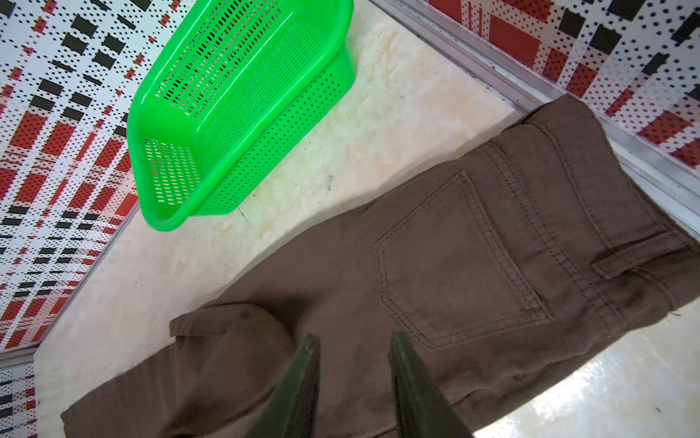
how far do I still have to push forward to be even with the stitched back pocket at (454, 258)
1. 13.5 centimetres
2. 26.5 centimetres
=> 1
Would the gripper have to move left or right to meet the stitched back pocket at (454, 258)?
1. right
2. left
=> 1
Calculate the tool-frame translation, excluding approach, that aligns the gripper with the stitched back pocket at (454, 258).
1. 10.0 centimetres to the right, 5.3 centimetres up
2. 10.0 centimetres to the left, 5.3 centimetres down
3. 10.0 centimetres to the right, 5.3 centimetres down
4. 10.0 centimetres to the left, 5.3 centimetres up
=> 3
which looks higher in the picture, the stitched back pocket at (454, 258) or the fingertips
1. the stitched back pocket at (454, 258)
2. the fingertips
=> 1
